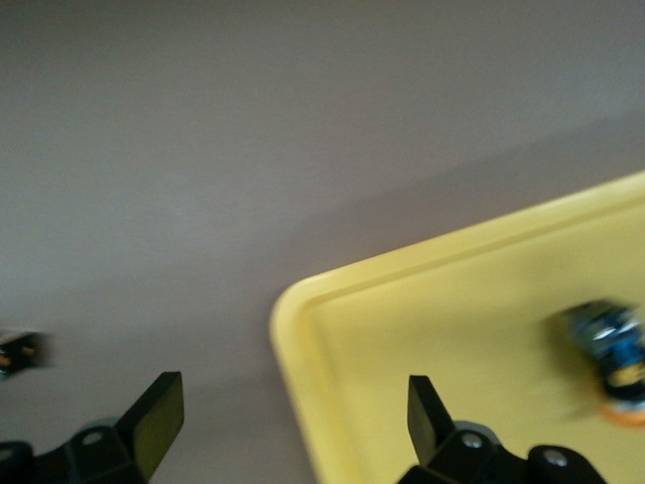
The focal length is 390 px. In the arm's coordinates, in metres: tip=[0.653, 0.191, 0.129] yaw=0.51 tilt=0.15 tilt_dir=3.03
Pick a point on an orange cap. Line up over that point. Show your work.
Orange cap: at (627, 414)
Going straight down, the gripper lands at: (330, 318)
Gap right in the image ≈ 0.198 m
Gap up in the image ≈ -0.059 m
Image right, in the arm's axes = (cos(yaw), sin(yaw)) = (cos(0.51), sin(0.51)) = (0.873, 0.488)
Image up, in the arm's axes = (-sin(yaw), cos(yaw)) = (-0.488, 0.873)
Move = gap right * image right + gap up * image up = 0.198 * (0.873, 0.488) + (-0.059) * (-0.488, 0.873) = (0.202, 0.045) m
New position = tip + move = (0.653, 0.191) + (0.202, 0.045) = (0.855, 0.236) m
Distance to move = sqrt(0.202^2 + 0.045^2) = 0.207 m
Lined up already (within 0.02 m)? 0.207 >= 0.02, so no
